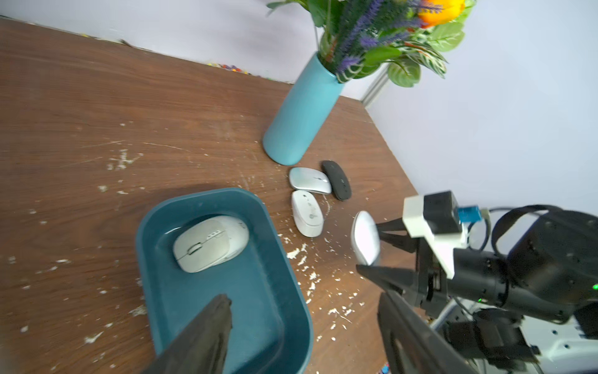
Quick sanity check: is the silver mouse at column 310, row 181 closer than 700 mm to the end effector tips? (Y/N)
Y.

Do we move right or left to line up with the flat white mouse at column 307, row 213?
Easy: right.

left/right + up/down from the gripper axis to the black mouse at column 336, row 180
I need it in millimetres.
The sideways and vertical offset from the gripper's axis to the black mouse at column 336, row 180 is 87 mm to the right and 135 mm down.

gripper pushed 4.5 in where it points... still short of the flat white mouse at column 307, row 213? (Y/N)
Y.

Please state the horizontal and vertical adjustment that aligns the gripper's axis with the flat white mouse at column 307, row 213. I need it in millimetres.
The gripper should go 12 mm to the right and 145 mm down.

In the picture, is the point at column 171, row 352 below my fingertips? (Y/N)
Y.

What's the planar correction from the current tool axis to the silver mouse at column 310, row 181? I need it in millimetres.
To center the silver mouse at column 310, row 181 on the tool axis, the gripper moves 21 mm to the right and 118 mm down.

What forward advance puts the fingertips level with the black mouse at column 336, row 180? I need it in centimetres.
40.0 cm or so.

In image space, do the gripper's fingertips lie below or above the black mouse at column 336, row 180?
In the picture, the gripper's fingertips are below the black mouse at column 336, row 180.

